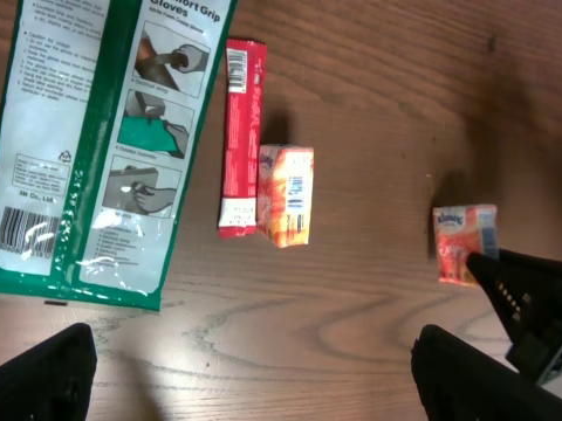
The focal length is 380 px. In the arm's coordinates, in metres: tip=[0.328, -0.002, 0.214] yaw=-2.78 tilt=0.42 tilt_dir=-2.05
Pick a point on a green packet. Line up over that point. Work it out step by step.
Green packet: at (96, 139)
Going straight down, the gripper lands at: (163, 208)
Error right in the picture ≈ -0.044 m
Error up in the picture ≈ 0.052 m
Picture right, in the arm's axes = (cos(yaw), sin(yaw)) = (cos(-2.78), sin(-2.78)) = (-0.935, -0.354)
Picture up, in the arm's axes = (-sin(yaw), cos(yaw)) = (0.354, -0.935)
Move = error right · picture right + error up · picture up = -0.044 · (-0.935, -0.354) + 0.052 · (0.354, -0.935) = (0.060, -0.033) m
Goal = tip + move = (0.328, -0.002) + (0.060, -0.033) = (0.388, -0.035) m
Length of the move = √(0.060² + (-0.033)²) = 0.068 m
Already lined up (within 0.02 m)? 0.068 ≥ 0.02, so no
